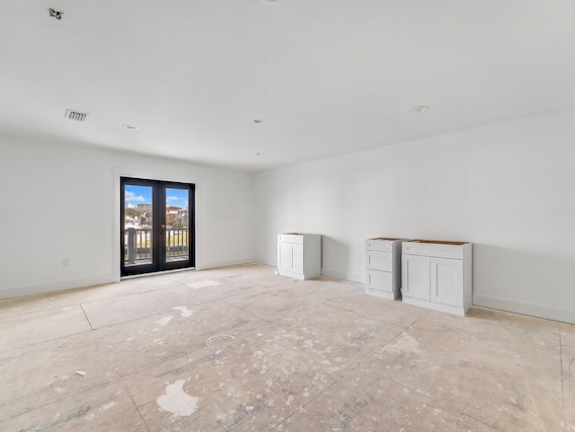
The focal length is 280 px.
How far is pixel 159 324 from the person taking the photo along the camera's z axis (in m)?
3.29

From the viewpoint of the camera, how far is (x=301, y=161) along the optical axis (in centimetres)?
607

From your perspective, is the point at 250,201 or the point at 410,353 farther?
the point at 250,201

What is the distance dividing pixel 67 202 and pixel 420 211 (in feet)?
19.4

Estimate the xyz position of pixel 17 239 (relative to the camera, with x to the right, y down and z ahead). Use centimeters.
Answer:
(-416, 36, 450)

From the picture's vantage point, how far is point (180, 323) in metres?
3.31

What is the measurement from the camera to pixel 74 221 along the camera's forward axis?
4989 mm

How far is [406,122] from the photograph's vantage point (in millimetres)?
3622

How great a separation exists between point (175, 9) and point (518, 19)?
7.10 ft

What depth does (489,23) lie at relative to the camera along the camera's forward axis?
1.76 m

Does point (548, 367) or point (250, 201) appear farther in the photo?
point (250, 201)

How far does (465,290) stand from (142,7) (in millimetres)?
4223

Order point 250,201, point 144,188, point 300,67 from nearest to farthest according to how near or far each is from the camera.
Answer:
point 300,67
point 144,188
point 250,201

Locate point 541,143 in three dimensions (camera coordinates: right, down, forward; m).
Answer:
(3.12, -0.89, 3.27)

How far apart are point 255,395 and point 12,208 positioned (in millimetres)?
4892

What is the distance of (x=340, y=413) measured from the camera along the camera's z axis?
1.76m

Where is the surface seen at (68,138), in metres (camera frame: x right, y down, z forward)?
(-3.38, -1.20, 4.46)

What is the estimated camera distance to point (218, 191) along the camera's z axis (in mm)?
6919

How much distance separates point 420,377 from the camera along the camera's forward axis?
2.11 metres

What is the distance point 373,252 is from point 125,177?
4865 millimetres

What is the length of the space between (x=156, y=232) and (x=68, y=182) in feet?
5.62

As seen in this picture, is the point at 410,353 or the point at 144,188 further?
the point at 144,188

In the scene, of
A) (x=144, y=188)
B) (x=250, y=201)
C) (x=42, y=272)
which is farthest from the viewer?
(x=250, y=201)
